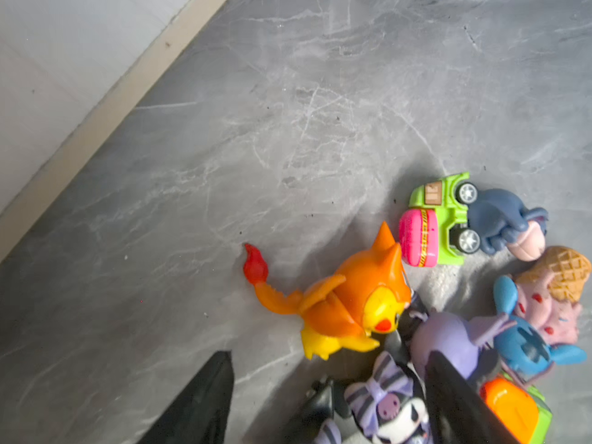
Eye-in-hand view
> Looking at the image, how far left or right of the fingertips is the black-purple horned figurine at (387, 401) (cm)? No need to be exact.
right by 3 cm
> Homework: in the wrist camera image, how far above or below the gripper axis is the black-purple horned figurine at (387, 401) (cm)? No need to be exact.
down by 6 cm
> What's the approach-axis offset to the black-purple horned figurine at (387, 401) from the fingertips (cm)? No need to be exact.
3 cm
